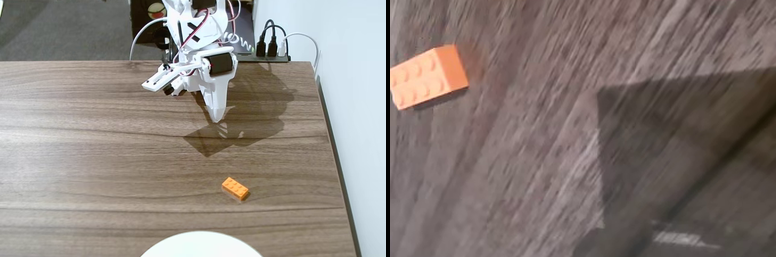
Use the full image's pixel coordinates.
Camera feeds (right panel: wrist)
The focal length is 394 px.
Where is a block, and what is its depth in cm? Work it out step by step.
Position in the image: (427, 78)
Edges: (418, 55), (434, 101)
Apparent size = √((434 - 418)² + (101 - 55)²) = 49 px
True size ≈ 1.8 cm
Distance = focal length · true size / apparent size = 394 · 1.8 / 49 = 14.5 cm
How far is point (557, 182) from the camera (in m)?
0.14
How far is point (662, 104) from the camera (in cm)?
11.1
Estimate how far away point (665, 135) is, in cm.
11.4
